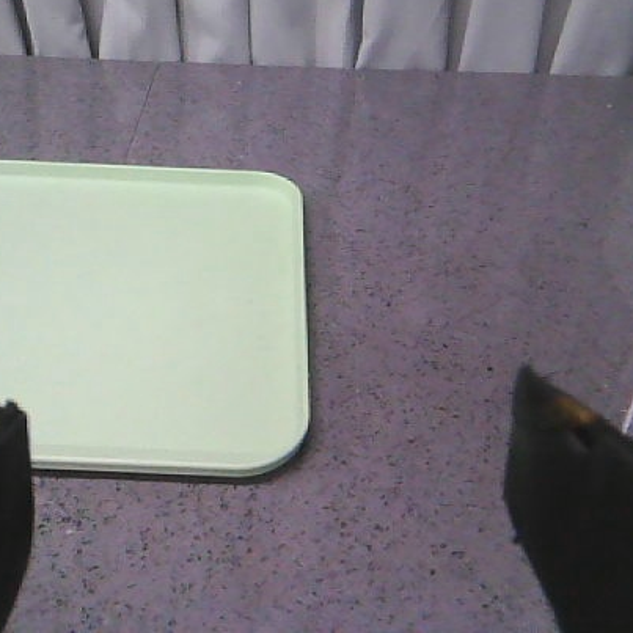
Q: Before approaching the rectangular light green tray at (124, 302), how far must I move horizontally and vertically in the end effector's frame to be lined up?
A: Aligning the claw with the rectangular light green tray at (124, 302) in the gripper frame takes 77 mm left and 123 mm down.
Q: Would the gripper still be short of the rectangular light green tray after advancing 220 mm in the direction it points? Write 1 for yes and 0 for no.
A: 1
